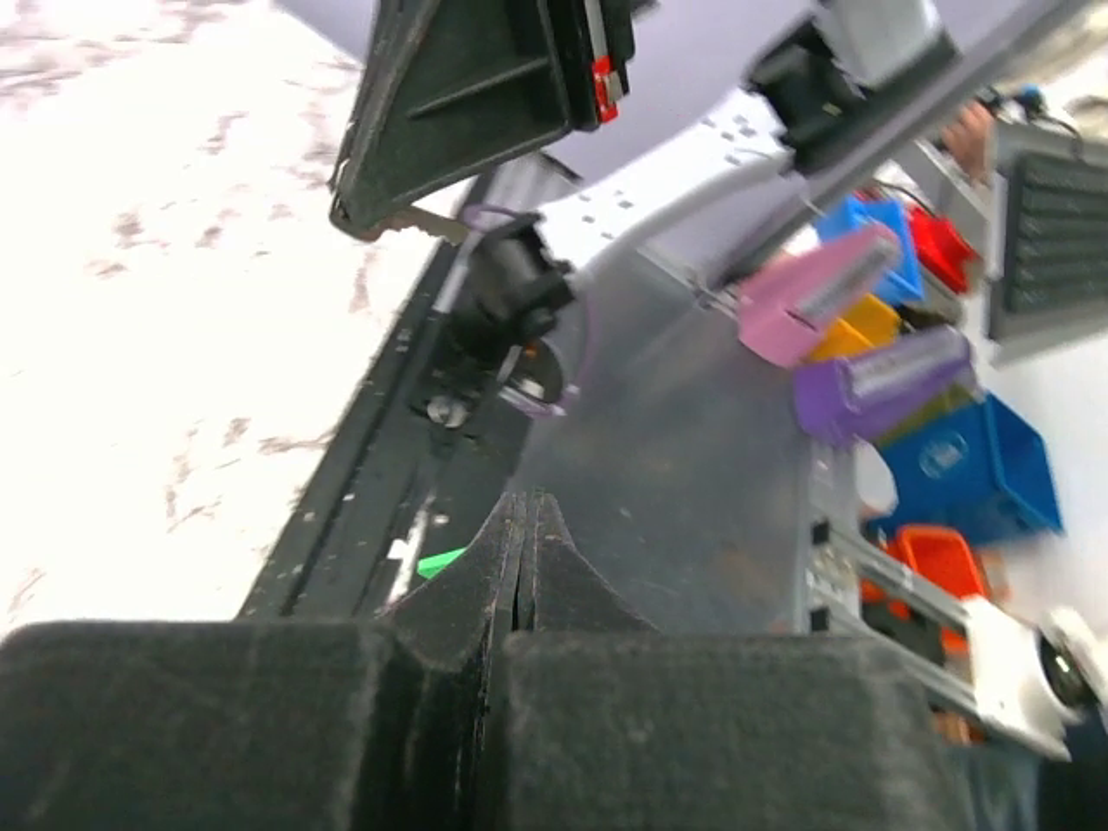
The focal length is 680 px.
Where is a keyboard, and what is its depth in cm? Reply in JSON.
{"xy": [1056, 234], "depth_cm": 58.1}
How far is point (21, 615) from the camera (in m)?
0.383
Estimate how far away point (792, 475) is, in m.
0.834
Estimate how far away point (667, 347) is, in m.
0.798
